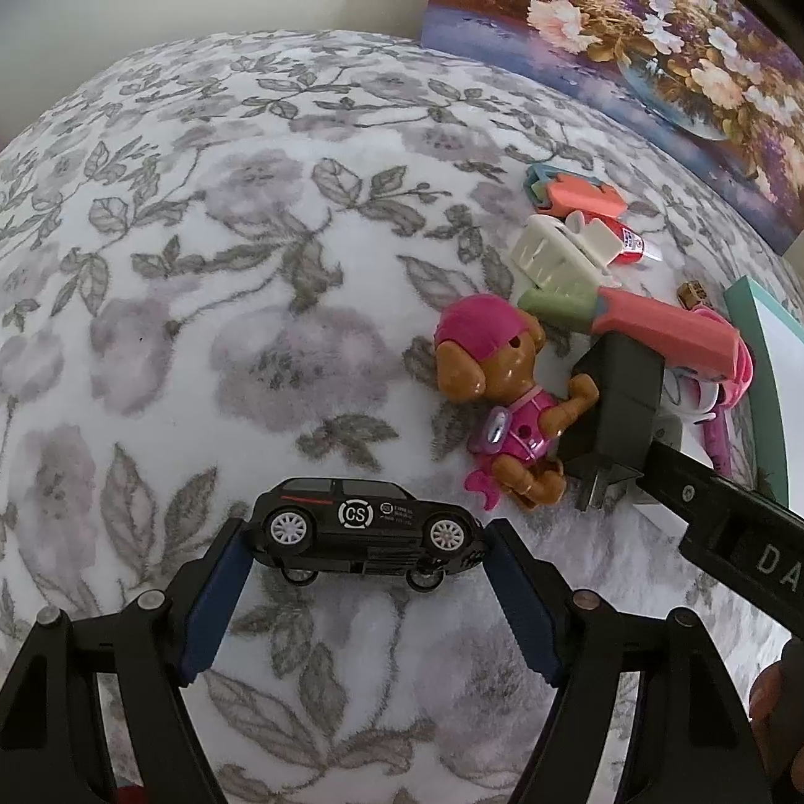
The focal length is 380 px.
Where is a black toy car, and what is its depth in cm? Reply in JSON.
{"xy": [309, 526], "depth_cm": 10.0}
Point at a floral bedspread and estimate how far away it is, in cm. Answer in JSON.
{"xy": [185, 300], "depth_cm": 15.5}
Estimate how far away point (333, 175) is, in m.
0.18
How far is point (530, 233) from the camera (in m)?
0.15
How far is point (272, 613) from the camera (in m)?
0.12
